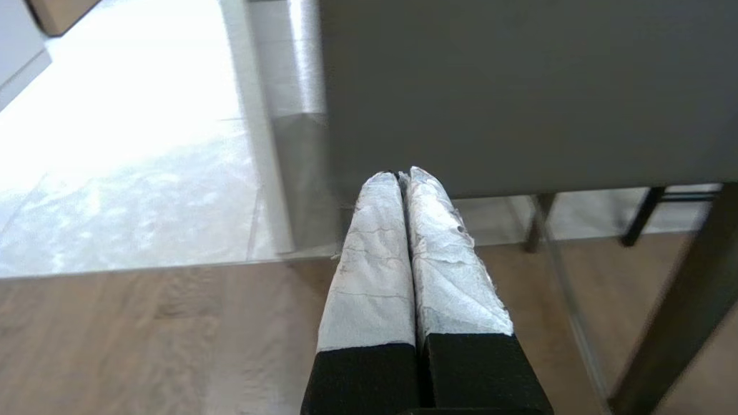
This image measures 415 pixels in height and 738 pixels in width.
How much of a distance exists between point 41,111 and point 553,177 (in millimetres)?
1727

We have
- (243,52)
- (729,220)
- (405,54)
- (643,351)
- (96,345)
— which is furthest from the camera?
(96,345)

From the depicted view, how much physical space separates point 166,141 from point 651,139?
4.319 ft

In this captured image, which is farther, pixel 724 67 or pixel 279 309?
pixel 279 309

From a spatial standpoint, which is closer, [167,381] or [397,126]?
[397,126]

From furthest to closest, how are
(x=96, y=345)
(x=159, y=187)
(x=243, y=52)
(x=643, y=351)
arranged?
(x=159, y=187) > (x=96, y=345) > (x=243, y=52) > (x=643, y=351)

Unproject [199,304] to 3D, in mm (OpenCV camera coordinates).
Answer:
(-337, 193, 915)

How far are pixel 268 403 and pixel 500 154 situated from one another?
0.64 metres

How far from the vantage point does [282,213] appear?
3.074 ft

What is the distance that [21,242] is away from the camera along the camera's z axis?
105.8 centimetres

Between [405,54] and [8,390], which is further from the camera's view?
[8,390]

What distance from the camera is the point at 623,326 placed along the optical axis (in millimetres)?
866

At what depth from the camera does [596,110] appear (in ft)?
0.95

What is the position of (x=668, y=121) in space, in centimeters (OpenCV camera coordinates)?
(19.0, -5.4, 29.8)

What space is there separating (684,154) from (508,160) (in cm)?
12.1

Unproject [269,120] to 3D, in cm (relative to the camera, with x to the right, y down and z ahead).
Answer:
(-17.2, -15.0, 80.1)

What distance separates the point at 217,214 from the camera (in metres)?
1.11

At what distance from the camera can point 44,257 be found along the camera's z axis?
101.8cm

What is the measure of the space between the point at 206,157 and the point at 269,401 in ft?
2.48

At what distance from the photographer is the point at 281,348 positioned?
84.2cm

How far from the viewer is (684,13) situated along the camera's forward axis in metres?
0.25

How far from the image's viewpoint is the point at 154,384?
79.4cm

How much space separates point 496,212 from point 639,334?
38.1 centimetres
